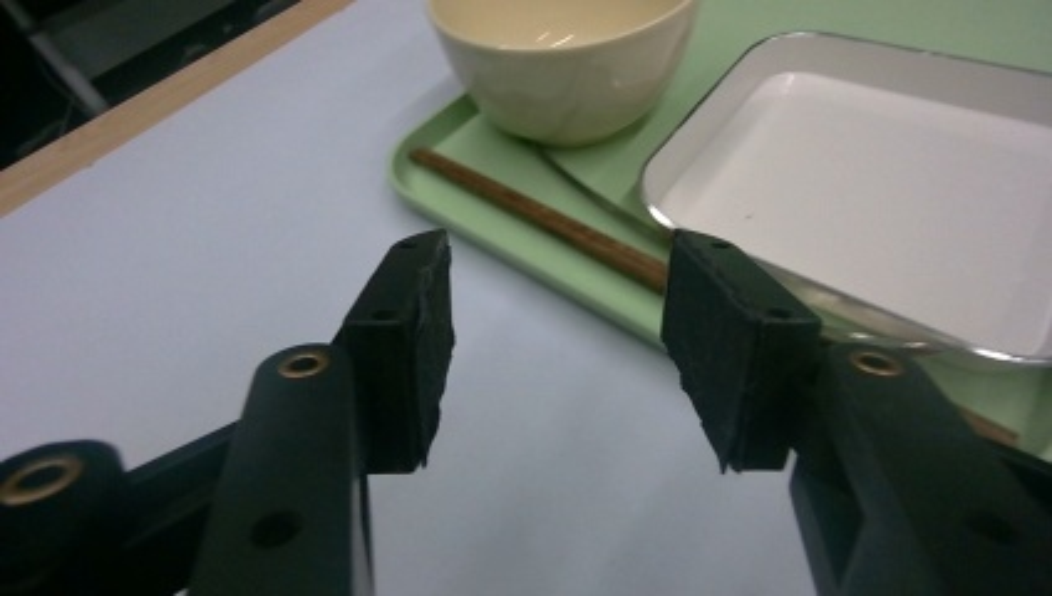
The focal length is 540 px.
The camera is 168 mm above the table.
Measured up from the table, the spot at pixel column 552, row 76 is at 58 mm.
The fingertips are 86 mm off the table.
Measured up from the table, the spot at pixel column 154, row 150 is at 0 mm.
